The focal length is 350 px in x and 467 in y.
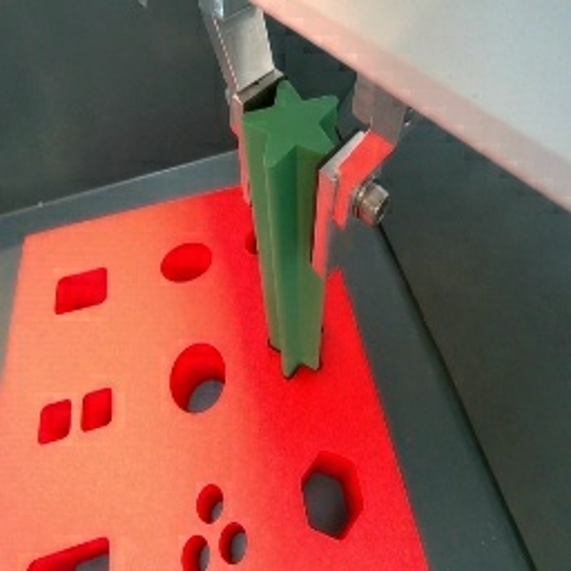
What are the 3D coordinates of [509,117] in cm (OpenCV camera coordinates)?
(4.2, -2.3, 6.2)

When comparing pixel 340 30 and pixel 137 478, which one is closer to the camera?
pixel 340 30

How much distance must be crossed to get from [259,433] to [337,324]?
0.247ft

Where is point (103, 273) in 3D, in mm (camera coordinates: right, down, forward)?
(-130, -7, 257)

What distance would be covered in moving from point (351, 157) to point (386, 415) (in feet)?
0.640

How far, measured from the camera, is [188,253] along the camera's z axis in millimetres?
267

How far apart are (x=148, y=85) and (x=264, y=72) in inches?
9.08

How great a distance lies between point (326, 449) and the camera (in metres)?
0.202

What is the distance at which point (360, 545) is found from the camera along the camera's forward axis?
0.183 meters

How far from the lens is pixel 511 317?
0.787 feet

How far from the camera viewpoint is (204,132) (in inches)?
14.09

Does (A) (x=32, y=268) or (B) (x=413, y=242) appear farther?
(B) (x=413, y=242)

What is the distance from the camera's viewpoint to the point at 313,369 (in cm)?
21.7

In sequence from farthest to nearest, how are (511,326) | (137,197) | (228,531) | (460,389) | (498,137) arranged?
(137,197), (460,389), (511,326), (228,531), (498,137)

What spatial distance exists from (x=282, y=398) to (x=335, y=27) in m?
0.167

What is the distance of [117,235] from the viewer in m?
0.266

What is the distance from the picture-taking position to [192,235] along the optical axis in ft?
0.872

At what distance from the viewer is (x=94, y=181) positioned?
34.8 centimetres

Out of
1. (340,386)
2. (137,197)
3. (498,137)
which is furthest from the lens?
(137,197)

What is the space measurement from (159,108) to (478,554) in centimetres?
37.0

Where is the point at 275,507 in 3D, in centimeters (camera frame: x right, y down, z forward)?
(-0.2, 9.1, 19.0)

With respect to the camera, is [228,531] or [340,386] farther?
[340,386]

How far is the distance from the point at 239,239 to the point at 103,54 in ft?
0.561
